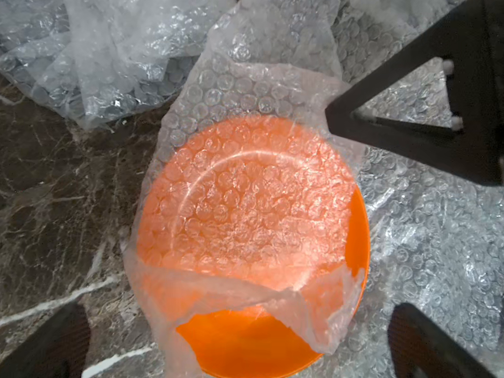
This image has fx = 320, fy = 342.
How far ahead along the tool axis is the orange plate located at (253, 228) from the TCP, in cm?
approx. 9.0 cm
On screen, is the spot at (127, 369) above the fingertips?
no
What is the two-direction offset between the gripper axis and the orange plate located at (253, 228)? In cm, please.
right by 1.1 cm / down by 4.4 cm
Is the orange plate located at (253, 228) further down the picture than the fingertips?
no
